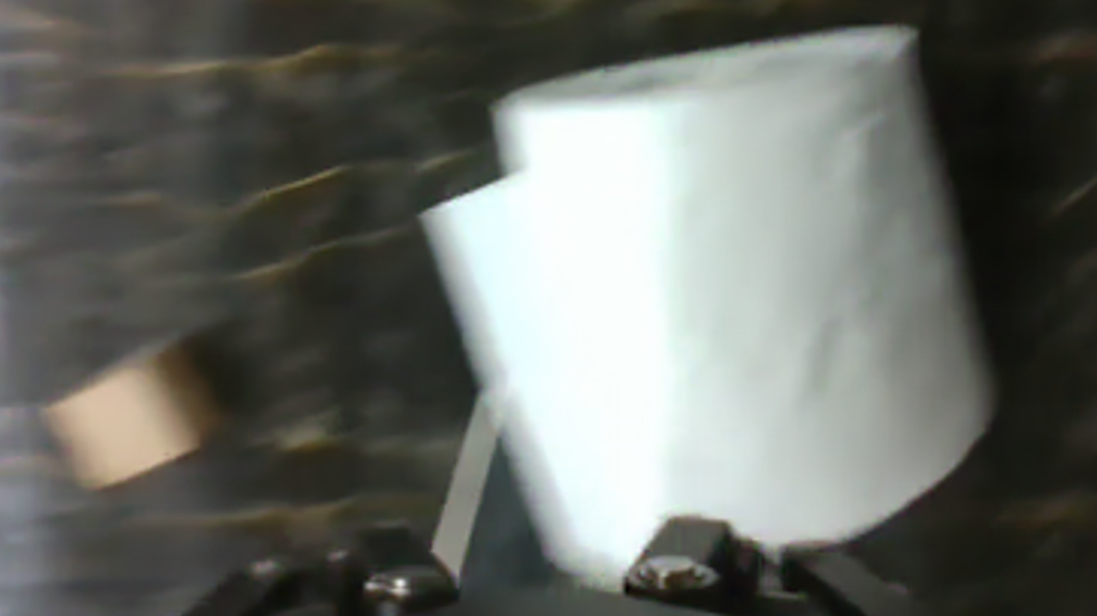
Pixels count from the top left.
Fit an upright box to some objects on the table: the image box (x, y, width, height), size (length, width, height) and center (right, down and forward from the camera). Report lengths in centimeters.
- white paper towel roll: [429, 27, 562, 553], [14.1, 13.2, 8.6], [4.3, -0.8, 38.6] cm
- small wooden block: [45, 341, 176, 148], [5.3, 3.4, 3.1], [-13.7, 3.6, 43.9] cm

